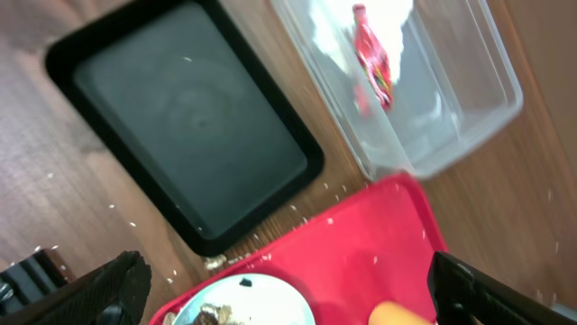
With x growing to the right, is centre_x minus the black tray @ <159, 73>'s x greater than zero?
=> Yes
On a centred gripper, which side is a bumper pad against the black tray @ <159, 73> least needed, right or left?
=> Right
